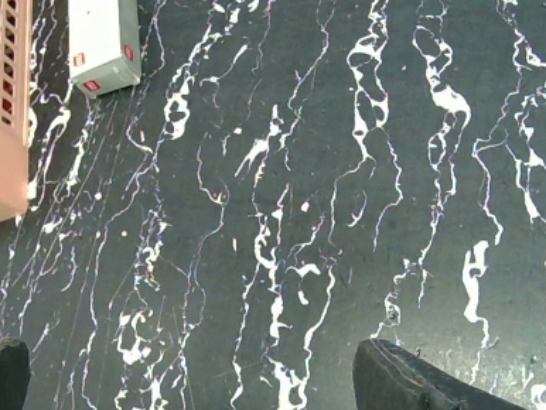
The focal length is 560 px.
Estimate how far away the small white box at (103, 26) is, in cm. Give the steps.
Actual size ≈ 6.2 cm
Edge pixels: (69, 28), (137, 26)
Size in the image = √((137 − 69)² + (28 − 26)²) = 68 px
Depth = focal length × actual size ÷ size in the image = 560 × 6.2 ÷ 68 = 51.1 cm
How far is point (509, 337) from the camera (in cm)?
33.1
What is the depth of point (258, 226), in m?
0.417
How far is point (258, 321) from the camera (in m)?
0.399
